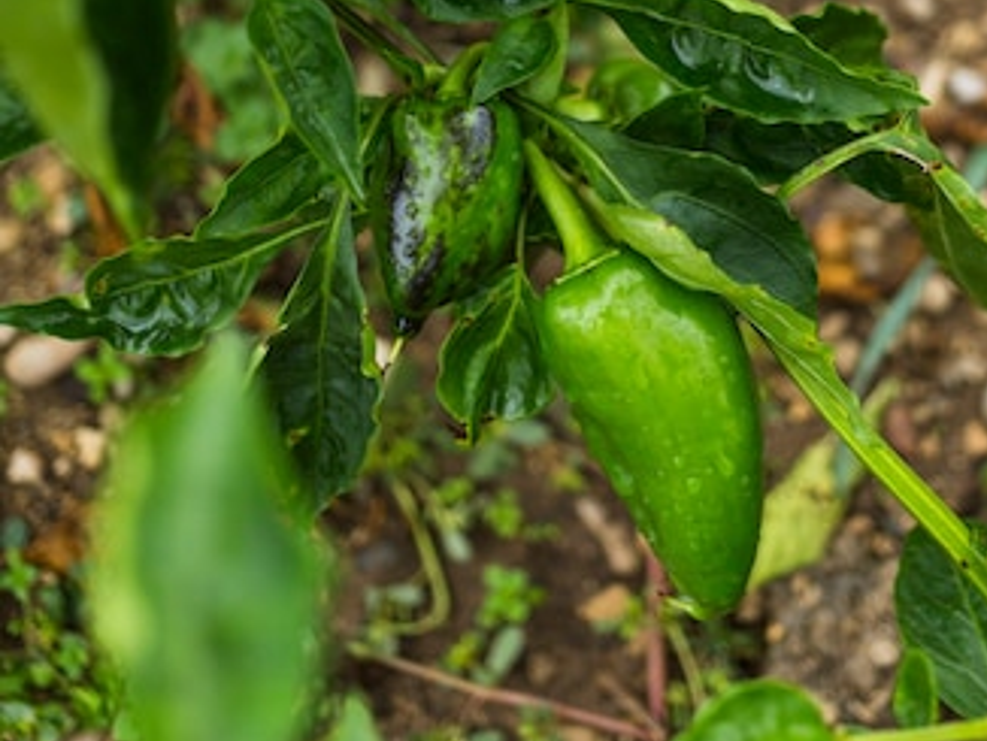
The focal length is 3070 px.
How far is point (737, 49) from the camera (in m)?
0.64
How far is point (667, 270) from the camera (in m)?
0.62
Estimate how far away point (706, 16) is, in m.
0.64
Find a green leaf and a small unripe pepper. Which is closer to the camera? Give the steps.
Green leaf: pixel (207, 609), depth ≈ 42.1 cm
Small unripe pepper: pixel (661, 406), depth ≈ 63.1 cm
Compare the depths: 42.1 < 63.1
Closer: green leaf
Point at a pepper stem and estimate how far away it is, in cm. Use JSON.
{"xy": [564, 213], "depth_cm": 63.9}
